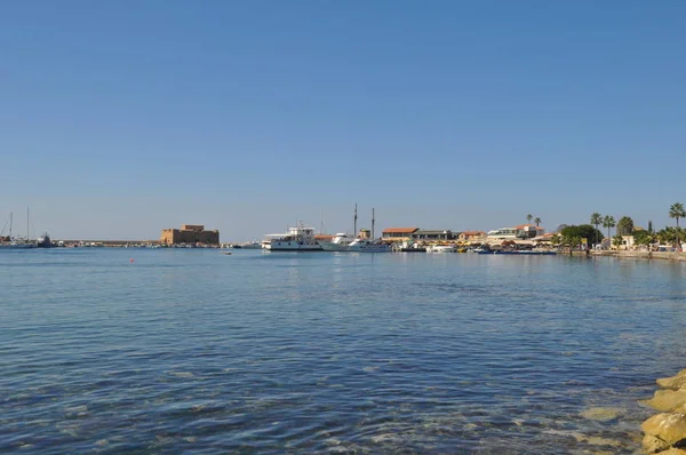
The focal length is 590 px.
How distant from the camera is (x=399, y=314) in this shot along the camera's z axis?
35312mm

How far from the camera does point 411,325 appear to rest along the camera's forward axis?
30.7 meters

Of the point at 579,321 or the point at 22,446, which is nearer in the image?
the point at 22,446

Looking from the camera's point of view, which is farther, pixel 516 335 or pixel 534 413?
pixel 516 335

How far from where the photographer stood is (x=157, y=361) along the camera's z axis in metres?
20.7

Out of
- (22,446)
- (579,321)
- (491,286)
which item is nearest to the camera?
(22,446)

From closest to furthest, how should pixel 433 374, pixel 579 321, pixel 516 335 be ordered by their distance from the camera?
1. pixel 433 374
2. pixel 516 335
3. pixel 579 321

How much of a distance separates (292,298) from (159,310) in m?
11.1

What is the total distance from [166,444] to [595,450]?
355 inches

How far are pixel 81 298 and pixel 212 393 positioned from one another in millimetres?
31058

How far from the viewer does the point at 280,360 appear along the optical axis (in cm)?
2109

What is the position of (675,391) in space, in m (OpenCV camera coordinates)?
(9.01, 4.45, 15.88)

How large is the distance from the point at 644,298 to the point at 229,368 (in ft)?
127

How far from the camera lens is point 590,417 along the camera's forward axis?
1459cm

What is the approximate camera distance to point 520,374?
19438 millimetres

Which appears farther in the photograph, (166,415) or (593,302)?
(593,302)

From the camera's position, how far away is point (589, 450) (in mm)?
12273

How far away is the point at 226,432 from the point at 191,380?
5253 millimetres

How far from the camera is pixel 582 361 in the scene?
2162cm

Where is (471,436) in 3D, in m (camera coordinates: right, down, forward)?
(2.89, 4.68, 13.12)

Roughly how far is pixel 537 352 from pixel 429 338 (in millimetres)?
4850

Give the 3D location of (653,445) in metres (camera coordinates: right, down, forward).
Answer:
(6.32, 4.43, 11.91)

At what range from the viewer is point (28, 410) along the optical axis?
14.5 meters
